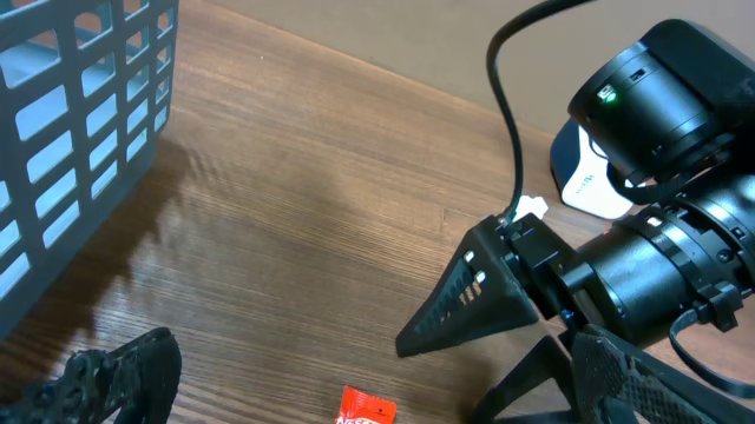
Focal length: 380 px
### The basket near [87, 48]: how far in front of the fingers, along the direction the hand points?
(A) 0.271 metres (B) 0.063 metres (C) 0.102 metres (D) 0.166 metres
(C) 0.102 metres

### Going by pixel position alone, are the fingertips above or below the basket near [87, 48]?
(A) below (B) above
(A) below

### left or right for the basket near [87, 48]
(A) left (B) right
(A) left

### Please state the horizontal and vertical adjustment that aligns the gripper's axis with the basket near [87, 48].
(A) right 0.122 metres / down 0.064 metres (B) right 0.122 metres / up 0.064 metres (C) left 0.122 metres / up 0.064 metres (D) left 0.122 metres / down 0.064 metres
(C) left 0.122 metres / up 0.064 metres

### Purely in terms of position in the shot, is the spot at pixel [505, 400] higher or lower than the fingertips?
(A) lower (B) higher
(A) lower

